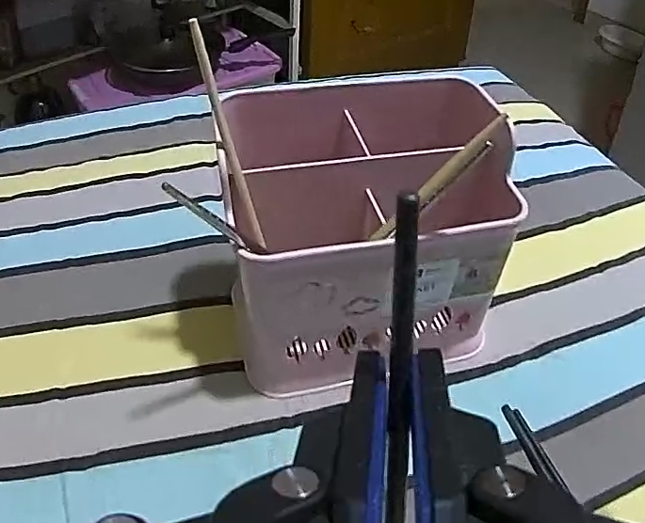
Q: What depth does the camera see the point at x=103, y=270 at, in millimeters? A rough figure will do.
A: approximately 384 mm
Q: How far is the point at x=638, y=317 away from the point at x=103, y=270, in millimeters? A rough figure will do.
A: approximately 371 mm
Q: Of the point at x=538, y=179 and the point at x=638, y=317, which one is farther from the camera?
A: the point at x=538, y=179
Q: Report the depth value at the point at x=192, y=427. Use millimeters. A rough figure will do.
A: approximately 304 mm
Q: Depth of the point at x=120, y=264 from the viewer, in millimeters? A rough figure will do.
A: approximately 390 mm
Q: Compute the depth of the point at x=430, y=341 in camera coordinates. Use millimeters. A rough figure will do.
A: approximately 334 mm
